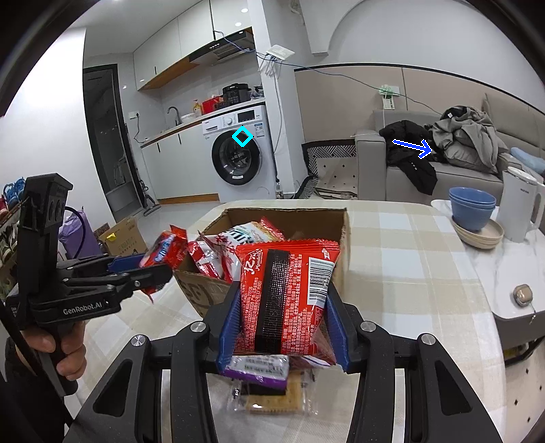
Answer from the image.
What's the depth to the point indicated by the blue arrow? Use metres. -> roughly 1.22 metres
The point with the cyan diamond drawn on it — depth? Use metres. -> roughly 1.66 metres
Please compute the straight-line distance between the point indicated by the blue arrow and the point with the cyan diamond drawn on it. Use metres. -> roughly 1.57 metres
